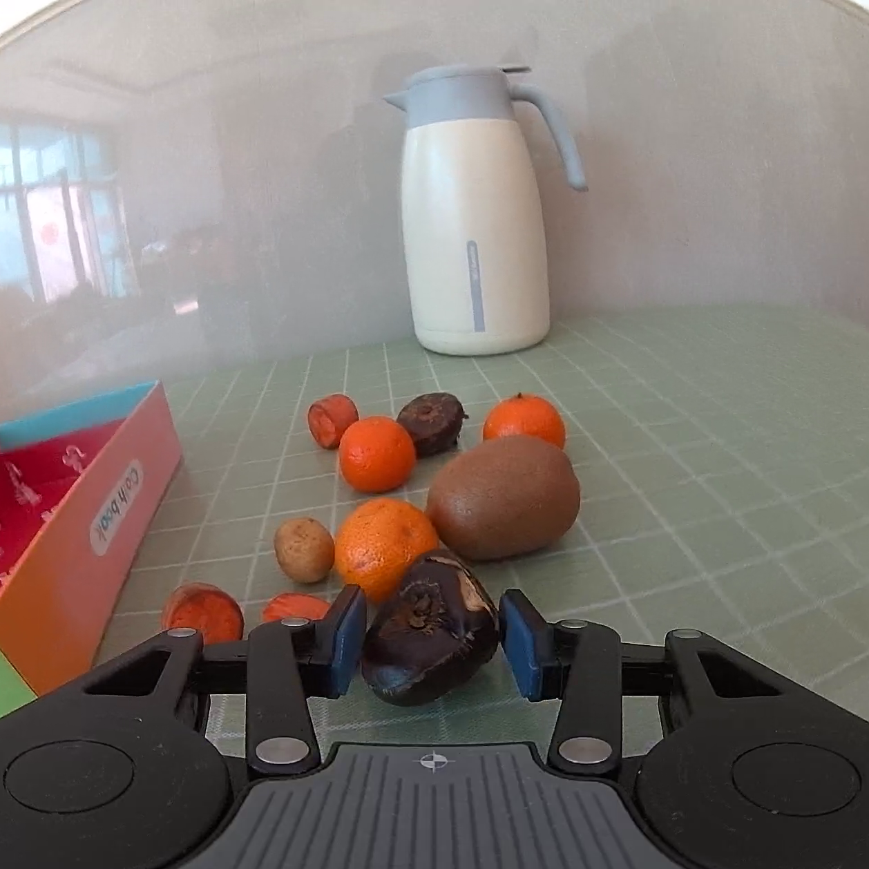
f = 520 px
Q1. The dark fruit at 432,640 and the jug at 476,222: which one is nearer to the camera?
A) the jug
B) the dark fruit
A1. B

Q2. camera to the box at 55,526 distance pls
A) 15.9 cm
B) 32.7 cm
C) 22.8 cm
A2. A

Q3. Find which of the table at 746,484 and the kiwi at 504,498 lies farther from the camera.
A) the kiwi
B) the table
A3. B

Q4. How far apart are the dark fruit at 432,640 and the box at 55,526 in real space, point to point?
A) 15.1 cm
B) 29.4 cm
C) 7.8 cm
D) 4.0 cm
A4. A

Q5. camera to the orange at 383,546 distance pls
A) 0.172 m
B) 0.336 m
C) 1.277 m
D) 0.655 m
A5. A

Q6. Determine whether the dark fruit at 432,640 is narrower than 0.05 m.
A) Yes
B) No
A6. A

